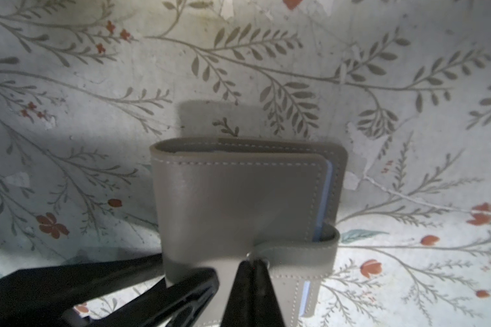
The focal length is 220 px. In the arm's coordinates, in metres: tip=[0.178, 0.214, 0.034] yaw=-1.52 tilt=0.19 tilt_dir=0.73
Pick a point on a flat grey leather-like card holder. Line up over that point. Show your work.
Flat grey leather-like card holder: at (240, 201)
Spot straight below the gripper: (253, 259)
Offset right in the picture ≈ -0.005 m
Offset up in the picture ≈ 0.030 m
Picture right, in the arm's axes = (cos(yaw), sin(yaw)) = (cos(-1.52), sin(-1.52)) = (0.051, -0.999)
Picture up, in the arm's axes = (-sin(yaw), cos(yaw)) = (0.999, 0.051)
Move = offset right × picture right + offset up × picture up = -0.005 × (0.051, -0.999) + 0.030 × (0.999, 0.051) = (0.030, 0.007) m
Goal = tip + move = (0.178, 0.214) + (0.030, 0.007) = (0.208, 0.221) m
Distance to move = √(0.030² + 0.007²) = 0.031 m
Lined up before moving (within 0.02 m)? 0.031 ≥ 0.02, so no
